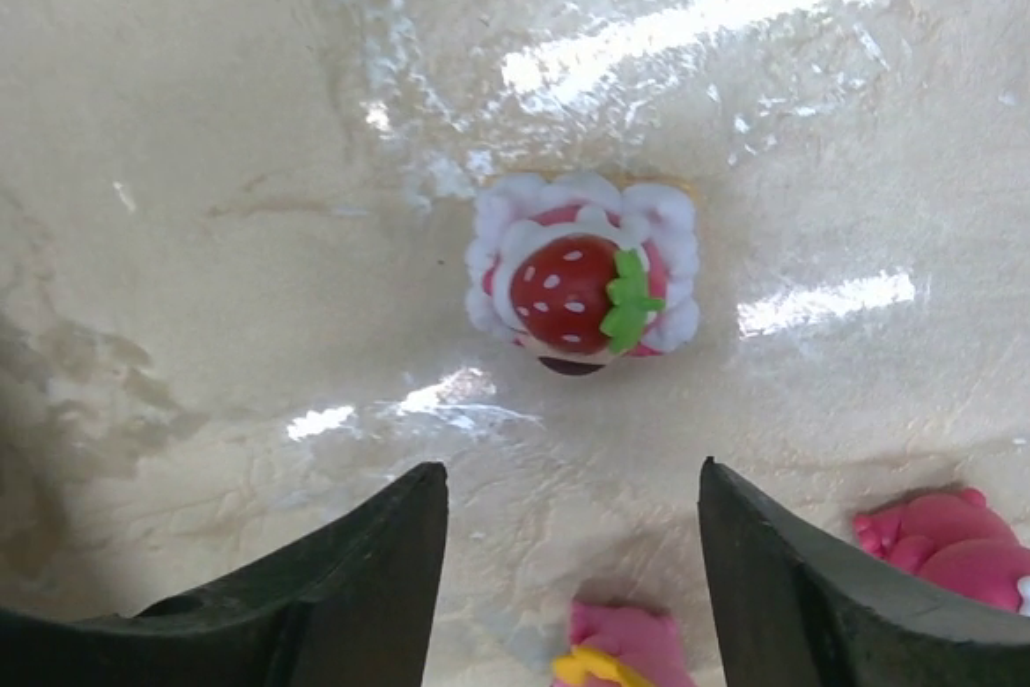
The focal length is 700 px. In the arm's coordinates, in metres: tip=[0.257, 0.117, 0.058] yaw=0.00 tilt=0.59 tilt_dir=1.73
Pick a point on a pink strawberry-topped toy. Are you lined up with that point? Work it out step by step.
Pink strawberry-topped toy: pixel (944, 538)
Spot straight below the gripper: (592, 406)
Offset right in the picture ≈ 0.092 m
Offset up in the picture ≈ -0.026 m
Picture right, in the arm's axes = (cos(yaw), sin(yaw)) = (cos(0.00), sin(0.00)) = (1.000, 0.000)
Picture up, in the arm's axes = (-sin(yaw), cos(yaw)) = (0.000, 1.000)
Move = offset right * picture right + offset up * picture up = 0.092 * (1.000, 0.000) + (-0.026) * (0.000, 1.000) = (0.092, -0.026) m
Target = tip + move = (0.257, 0.117) + (0.092, -0.026) = (0.349, 0.091) m
Distance to move = sqrt(0.092^2 + (-0.026)^2) = 0.096 m
Lined up (within 0.02 m)? 0.096 >= 0.02, so no
